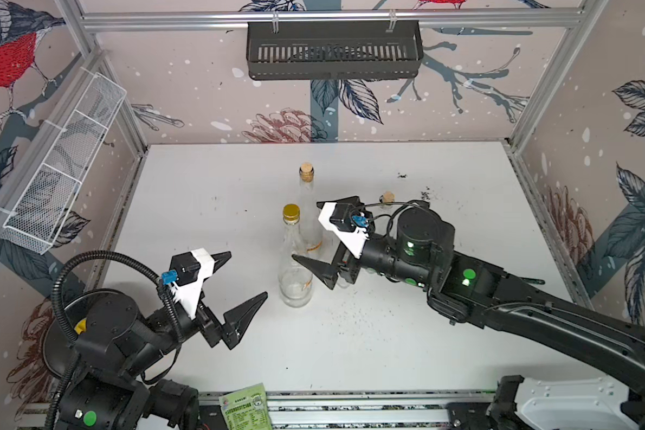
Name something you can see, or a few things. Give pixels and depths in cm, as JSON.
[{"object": "black hanging metal basket", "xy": [276, 50], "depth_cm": 95.2}, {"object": "green snack packet", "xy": [247, 416], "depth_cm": 74.8}, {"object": "white wire mesh basket", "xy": [32, 226], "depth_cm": 72.8}]
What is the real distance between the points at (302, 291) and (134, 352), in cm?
46.9
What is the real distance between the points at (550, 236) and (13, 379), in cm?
127.1
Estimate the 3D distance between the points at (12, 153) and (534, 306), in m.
0.916
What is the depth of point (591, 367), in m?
0.464
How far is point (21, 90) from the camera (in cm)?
77.8
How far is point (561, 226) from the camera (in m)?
1.057
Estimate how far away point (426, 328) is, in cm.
87.1
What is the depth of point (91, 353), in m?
0.439
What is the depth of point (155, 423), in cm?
62.9
